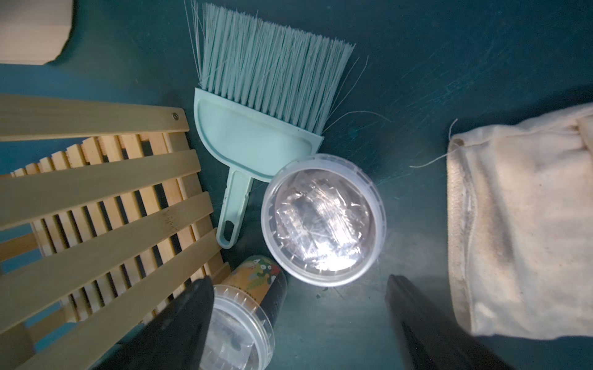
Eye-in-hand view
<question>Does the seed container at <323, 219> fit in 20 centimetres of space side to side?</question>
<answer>Yes.</answer>
